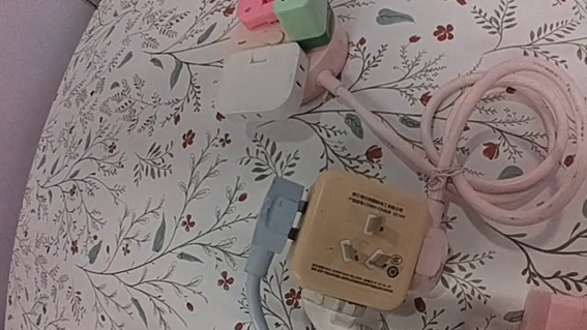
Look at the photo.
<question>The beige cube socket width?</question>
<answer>56 mm</answer>
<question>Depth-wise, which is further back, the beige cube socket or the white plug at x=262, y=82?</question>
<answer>the white plug</answer>
